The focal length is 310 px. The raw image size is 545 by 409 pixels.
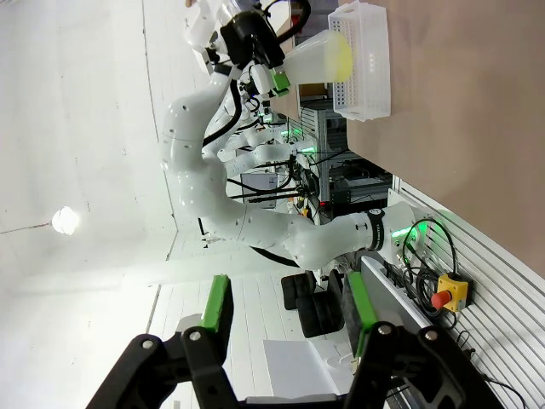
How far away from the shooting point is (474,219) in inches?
17.56

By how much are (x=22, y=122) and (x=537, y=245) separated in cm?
506.7

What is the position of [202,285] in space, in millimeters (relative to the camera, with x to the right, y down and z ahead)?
(-792, 843, 3263)

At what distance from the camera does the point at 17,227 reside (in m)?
3.62

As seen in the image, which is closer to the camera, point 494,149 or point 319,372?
point 494,149

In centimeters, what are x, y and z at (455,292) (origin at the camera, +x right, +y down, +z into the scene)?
(42.8, 20.0, 62.5)

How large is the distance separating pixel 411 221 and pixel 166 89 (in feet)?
11.88

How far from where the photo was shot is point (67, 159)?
3591 mm

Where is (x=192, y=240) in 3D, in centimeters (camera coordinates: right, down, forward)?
(-114.0, 44.9, 416.1)

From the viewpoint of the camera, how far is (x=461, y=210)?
0.48 metres

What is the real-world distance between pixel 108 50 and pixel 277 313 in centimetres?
377.4

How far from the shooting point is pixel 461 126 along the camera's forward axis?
1.453ft

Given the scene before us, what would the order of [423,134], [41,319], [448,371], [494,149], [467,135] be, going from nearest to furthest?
[448,371], [494,149], [467,135], [423,134], [41,319]

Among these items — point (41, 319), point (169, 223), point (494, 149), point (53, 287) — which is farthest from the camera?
point (169, 223)

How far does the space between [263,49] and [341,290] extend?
2.38 m

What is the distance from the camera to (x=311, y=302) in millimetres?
2783

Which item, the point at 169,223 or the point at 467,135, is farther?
the point at 169,223

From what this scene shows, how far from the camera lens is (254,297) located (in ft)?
10.23

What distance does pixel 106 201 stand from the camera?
12.804 ft

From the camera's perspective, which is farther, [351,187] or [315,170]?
[351,187]

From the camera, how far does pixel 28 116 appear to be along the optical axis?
3.22 m

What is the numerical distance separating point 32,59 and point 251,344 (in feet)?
14.94

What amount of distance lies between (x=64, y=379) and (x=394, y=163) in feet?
9.51
